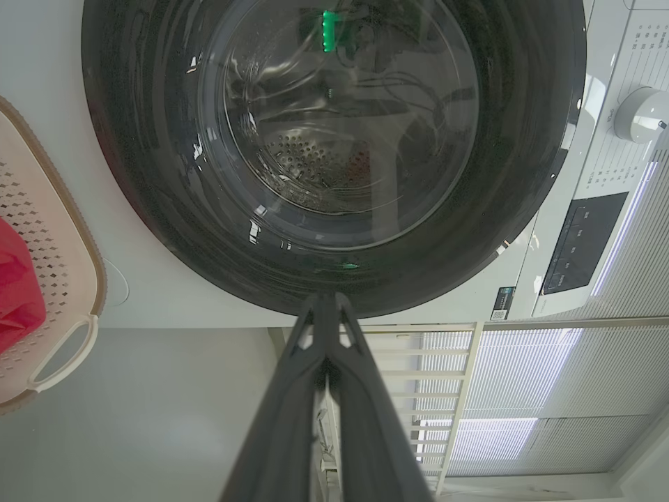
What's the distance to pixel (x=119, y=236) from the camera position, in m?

about 0.45 m

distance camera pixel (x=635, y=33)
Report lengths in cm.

about 33 cm

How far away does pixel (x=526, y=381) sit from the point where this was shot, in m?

about 2.13 m

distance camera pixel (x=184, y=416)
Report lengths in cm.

about 98 cm

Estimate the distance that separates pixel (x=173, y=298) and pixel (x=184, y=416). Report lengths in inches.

about 27 in

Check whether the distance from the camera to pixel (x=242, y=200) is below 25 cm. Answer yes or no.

no

